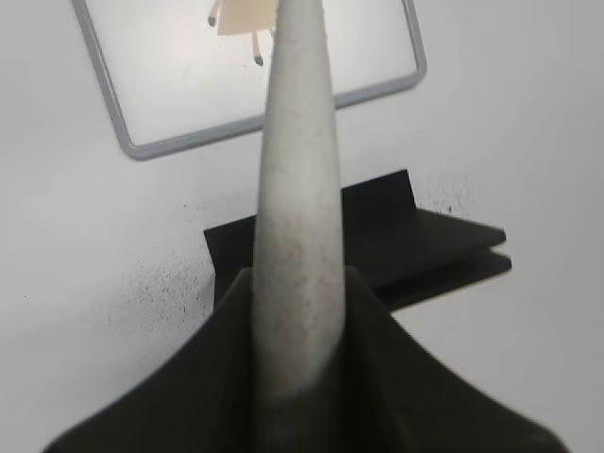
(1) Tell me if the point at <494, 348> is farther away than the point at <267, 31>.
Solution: Yes
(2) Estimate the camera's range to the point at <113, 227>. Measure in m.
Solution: 0.320 m
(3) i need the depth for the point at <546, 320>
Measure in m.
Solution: 0.377 m
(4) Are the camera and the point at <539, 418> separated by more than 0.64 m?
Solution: No
